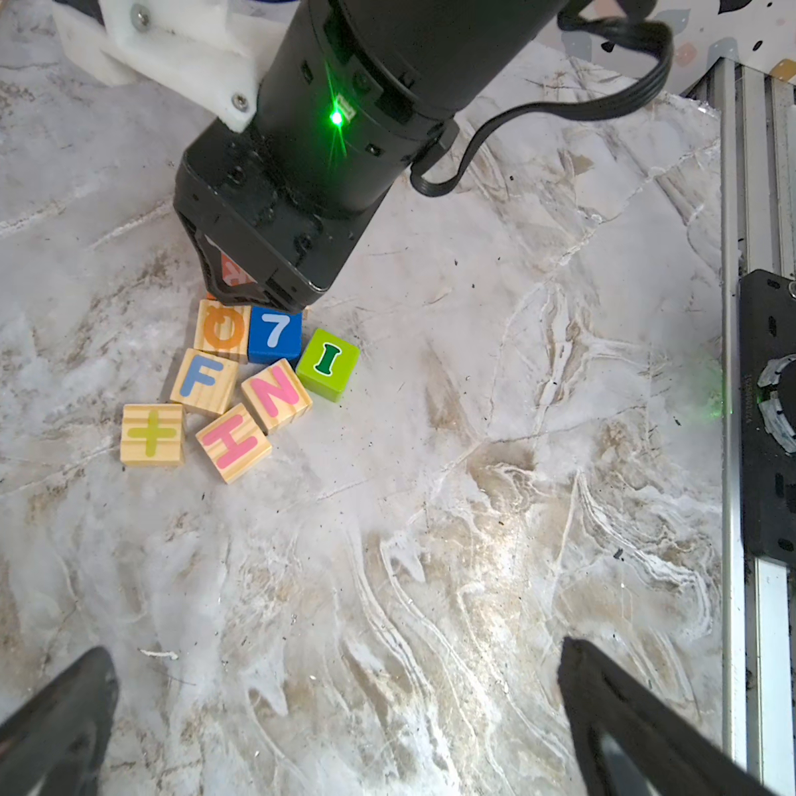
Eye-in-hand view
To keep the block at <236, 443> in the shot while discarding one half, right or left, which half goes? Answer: right
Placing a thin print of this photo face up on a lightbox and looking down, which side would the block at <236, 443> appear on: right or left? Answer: left
